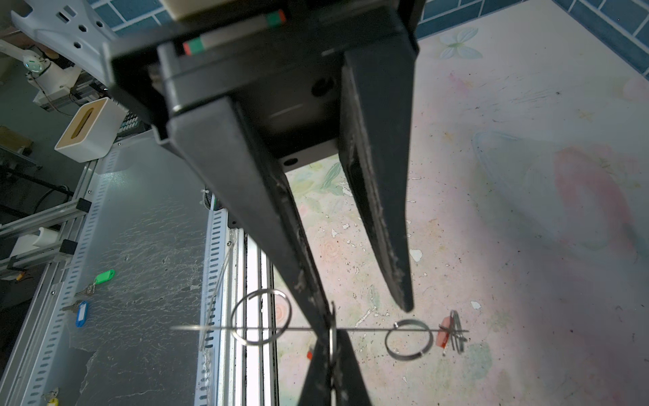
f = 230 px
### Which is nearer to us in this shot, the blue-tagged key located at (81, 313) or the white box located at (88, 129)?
the blue-tagged key

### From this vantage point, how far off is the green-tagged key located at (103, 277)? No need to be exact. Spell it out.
fifty centimetres

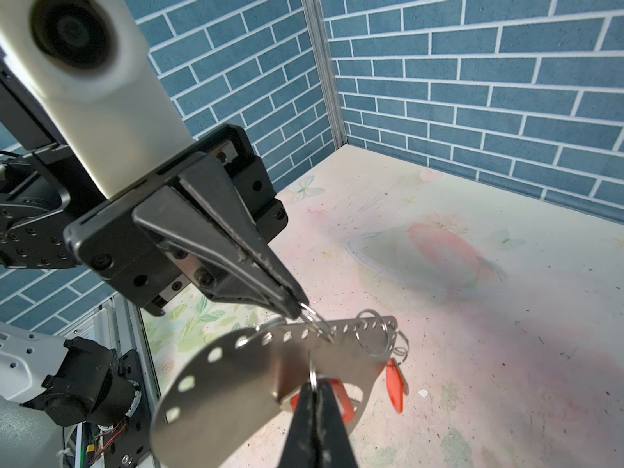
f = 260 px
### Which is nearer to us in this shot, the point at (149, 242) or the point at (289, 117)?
the point at (149, 242)

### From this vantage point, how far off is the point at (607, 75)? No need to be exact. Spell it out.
thirty-six centimetres

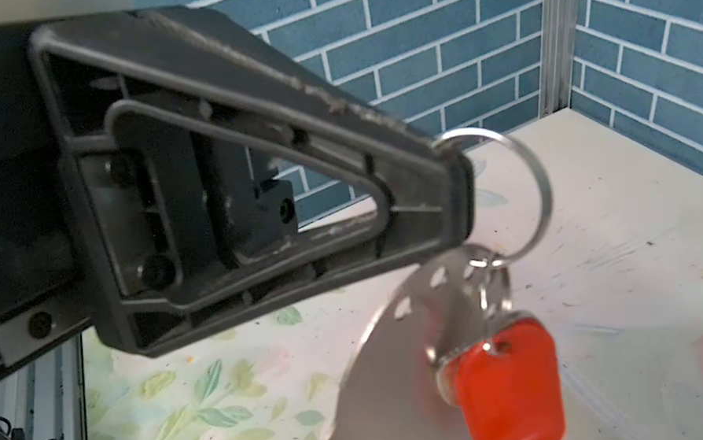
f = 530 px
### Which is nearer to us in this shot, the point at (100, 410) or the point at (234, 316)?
the point at (234, 316)

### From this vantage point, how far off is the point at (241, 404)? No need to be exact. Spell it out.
forty-nine centimetres

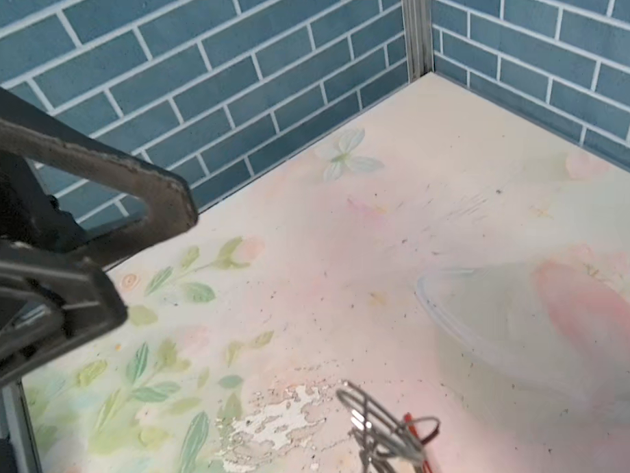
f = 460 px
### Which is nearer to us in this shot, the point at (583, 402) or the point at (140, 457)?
the point at (583, 402)

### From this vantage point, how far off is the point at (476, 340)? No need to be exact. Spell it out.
forty-four centimetres

